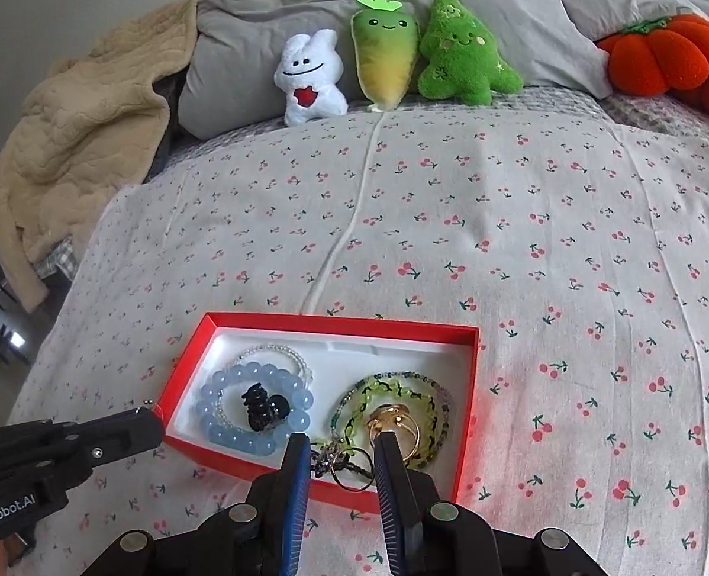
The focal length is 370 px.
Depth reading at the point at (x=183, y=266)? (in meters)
0.389m
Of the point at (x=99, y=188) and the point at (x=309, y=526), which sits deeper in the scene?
the point at (x=99, y=188)
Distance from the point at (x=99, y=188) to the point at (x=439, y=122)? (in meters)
0.794m
